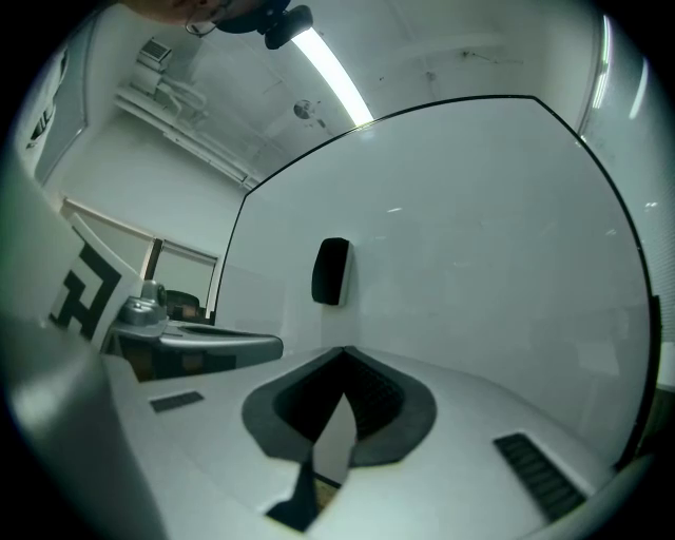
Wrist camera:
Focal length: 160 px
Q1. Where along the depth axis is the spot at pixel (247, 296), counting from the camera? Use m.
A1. about 0.41 meters

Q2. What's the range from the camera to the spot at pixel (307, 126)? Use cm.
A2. about 167 centimeters

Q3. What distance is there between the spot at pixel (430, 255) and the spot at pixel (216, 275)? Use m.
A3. about 2.22 meters

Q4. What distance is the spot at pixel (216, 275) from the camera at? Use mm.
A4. about 1679 millimeters

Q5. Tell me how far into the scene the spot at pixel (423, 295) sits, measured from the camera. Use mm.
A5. about 201 millimeters

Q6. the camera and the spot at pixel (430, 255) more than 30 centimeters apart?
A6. no

